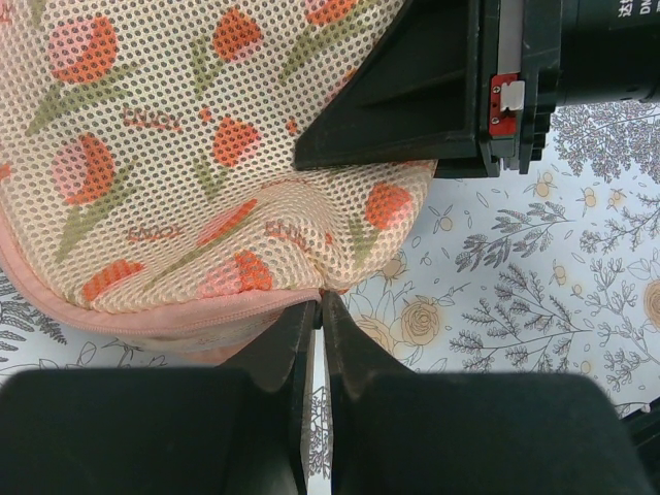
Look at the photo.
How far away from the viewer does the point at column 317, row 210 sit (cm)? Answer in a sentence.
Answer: The point at column 317, row 210 appears at a camera distance of 15.5 centimeters.
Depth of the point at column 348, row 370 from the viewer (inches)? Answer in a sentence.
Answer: The point at column 348, row 370 appears at a camera distance of 3.0 inches.
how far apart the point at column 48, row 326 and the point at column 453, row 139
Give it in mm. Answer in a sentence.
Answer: Between the point at column 48, row 326 and the point at column 453, row 139, the distance is 186 millimeters.
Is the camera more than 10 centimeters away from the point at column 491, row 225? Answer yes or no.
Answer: yes
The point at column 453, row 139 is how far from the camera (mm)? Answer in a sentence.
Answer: The point at column 453, row 139 has a depth from the camera of 134 millimeters.
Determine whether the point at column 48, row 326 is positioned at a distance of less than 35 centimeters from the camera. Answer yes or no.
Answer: yes
